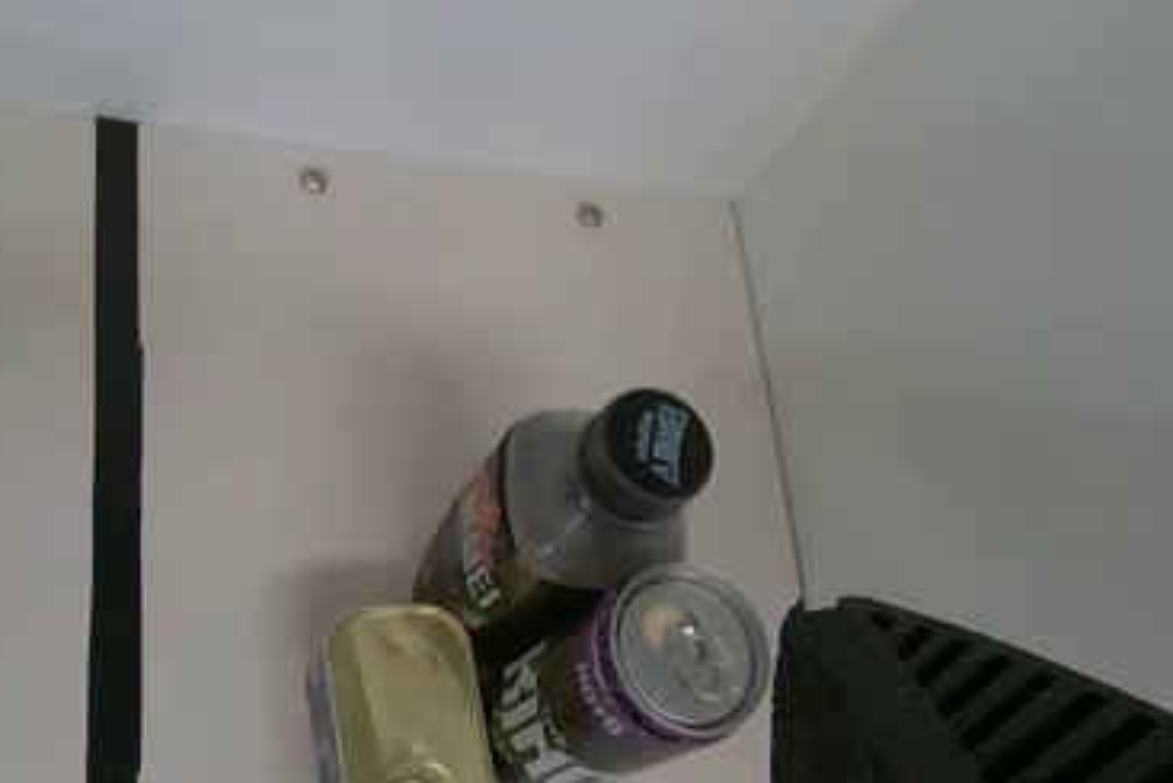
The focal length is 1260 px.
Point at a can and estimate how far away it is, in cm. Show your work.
Position in the image: (663, 672)
Opposite edges: (590, 615), (651, 766)
Apparent size = √((651 - 590)² + (766 - 615)²) = 163 px
Actual size ≈ 5.1 cm
Distance from the camera = focal length · actual size / apparent size = 1260 · 5.1 / 163 = 39.4 cm
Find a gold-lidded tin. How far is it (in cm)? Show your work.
Position in the image: (407, 775)
Opposite edges: (316, 756), (484, 732)
Apparent size = √((484 - 316)² + (756 - 732)²) = 170 px
Actual size ≈ 6.2 cm
Distance from the camera = focal length · actual size / apparent size = 1260 · 6.2 / 170 = 46.0 cm
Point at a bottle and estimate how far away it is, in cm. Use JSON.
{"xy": [576, 503], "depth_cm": 40.4}
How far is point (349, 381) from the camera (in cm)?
55.0
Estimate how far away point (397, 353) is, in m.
0.563
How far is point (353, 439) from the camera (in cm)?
54.1
